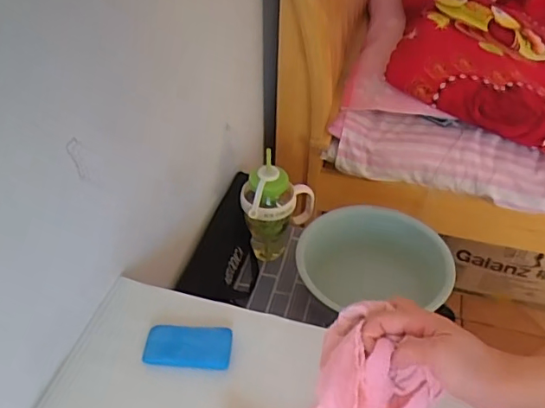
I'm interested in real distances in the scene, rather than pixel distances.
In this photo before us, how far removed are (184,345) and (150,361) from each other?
43mm

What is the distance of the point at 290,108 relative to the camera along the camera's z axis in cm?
118.0

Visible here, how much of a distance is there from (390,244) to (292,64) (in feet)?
1.432

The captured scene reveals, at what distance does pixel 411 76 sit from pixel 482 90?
0.179 meters

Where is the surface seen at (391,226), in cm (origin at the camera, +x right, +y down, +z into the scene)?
(22.8, 4.2, 101.2)

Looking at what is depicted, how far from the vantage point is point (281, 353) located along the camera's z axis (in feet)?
2.099

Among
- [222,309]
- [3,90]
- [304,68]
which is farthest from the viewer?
[304,68]

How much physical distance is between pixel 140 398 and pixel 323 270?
0.482 metres

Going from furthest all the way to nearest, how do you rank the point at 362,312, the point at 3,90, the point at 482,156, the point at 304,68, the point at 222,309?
1. the point at 482,156
2. the point at 304,68
3. the point at 3,90
4. the point at 222,309
5. the point at 362,312

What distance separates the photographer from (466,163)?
4.080 feet

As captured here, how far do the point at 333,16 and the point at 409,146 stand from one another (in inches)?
14.10

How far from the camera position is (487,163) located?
4.112 ft

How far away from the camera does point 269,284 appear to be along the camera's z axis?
1064 millimetres

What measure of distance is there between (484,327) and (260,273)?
80.1cm

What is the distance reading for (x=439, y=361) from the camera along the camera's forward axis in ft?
1.339

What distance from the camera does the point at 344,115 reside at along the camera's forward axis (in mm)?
1255

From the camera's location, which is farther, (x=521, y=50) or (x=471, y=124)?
(x=521, y=50)

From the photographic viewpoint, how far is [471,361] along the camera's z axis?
40.2 centimetres

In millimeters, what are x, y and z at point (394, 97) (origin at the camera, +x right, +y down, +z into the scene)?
(301, -263, 1301)

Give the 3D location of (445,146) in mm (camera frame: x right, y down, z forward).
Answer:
(413, -138, 1265)

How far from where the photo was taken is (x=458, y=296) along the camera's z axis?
5.091ft

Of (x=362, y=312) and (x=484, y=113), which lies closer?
(x=362, y=312)
